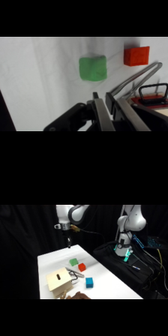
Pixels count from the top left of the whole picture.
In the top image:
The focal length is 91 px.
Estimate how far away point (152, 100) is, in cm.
31.9
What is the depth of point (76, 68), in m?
0.343
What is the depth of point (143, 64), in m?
0.288
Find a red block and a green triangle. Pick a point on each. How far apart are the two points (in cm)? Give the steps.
Red block: at (136, 55), depth ≈ 28.2 cm
Green triangle: at (93, 67), depth ≈ 29.4 cm
Gap across the image ≈ 13.8 cm
Depth gap = 29.4 - 28.2 = 1.2 cm
Total distance = sqrt(gap across the image^2 + depth gap^2) = sqrt(13.8^2 + 1.2^2) = 13.9 cm
